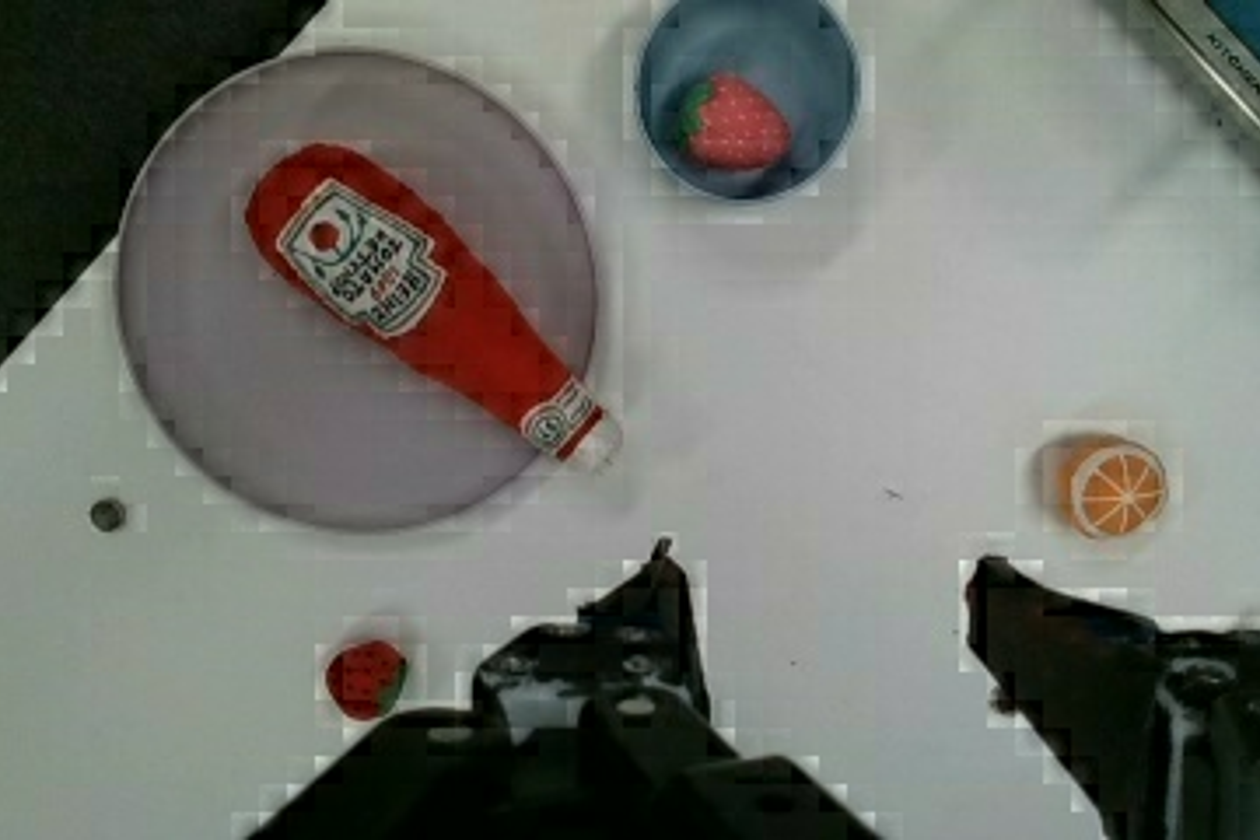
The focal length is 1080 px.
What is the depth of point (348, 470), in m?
0.568
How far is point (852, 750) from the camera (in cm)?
57.8
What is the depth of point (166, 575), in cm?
56.6
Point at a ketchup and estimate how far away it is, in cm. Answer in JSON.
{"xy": [428, 299], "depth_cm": 51.5}
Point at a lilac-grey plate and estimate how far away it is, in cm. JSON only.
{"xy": [253, 404], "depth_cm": 56.2}
